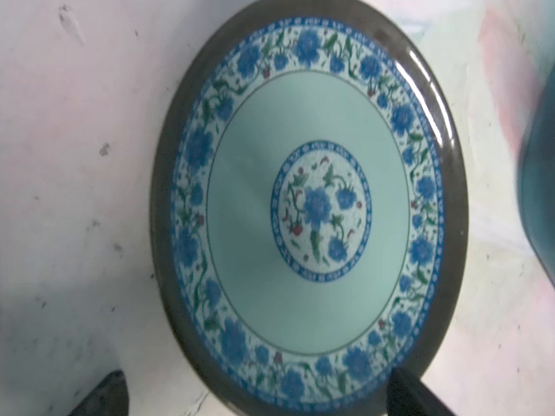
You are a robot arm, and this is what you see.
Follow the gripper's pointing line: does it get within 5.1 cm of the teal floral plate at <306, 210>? Yes.
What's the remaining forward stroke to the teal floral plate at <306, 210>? 0.051 m.
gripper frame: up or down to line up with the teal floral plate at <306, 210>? Up.
